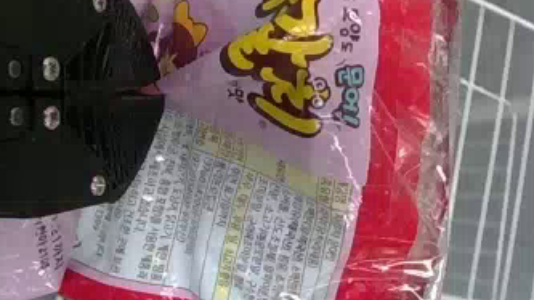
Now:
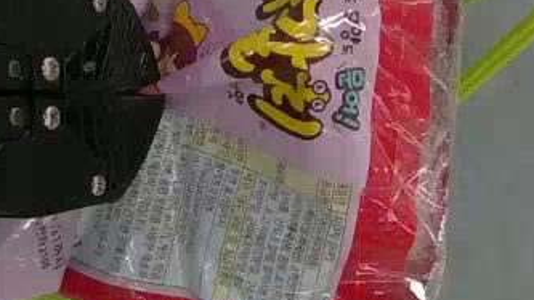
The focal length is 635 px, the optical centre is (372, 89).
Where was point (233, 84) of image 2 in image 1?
moved
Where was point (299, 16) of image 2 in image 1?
moved
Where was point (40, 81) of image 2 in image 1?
on the gripper
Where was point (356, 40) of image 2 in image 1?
moved
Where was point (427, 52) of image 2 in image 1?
moved
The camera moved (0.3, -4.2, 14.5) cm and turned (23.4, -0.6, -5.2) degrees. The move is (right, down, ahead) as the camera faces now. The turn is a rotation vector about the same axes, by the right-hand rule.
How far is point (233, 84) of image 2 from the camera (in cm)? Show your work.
Match in image 1: it moved, so can't triangulate
Depth by eye ≈ 17.3 cm
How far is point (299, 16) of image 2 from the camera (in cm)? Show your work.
Match in image 1: it moved, so can't triangulate
Depth by eye ≈ 17.2 cm
